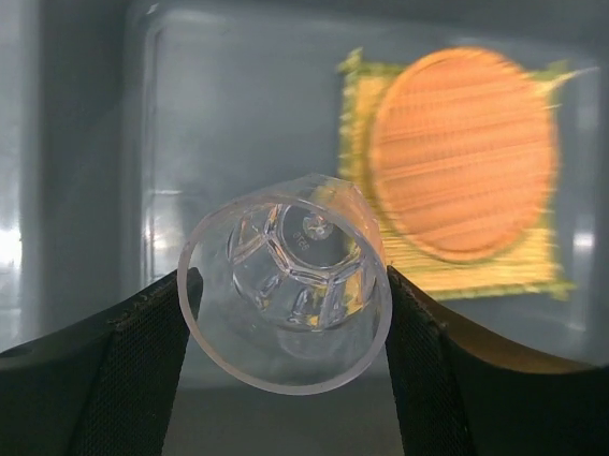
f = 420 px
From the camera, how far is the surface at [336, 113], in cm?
36.1 centimetres
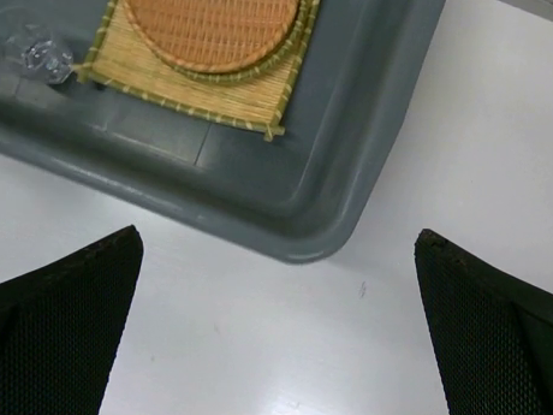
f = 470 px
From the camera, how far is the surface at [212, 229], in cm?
36.5 centimetres
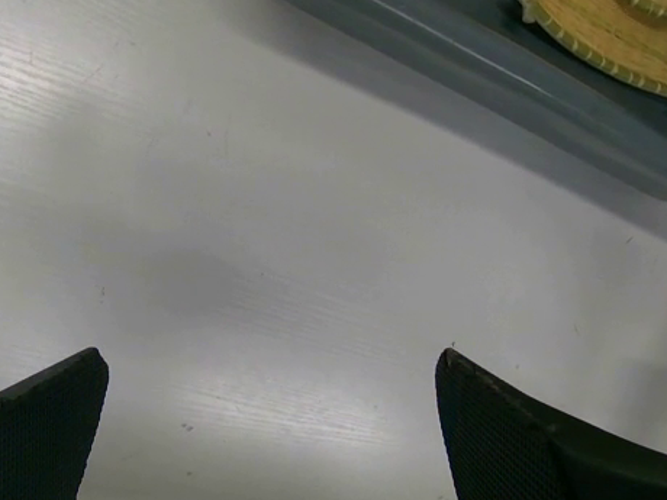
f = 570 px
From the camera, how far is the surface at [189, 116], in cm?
36.5 centimetres
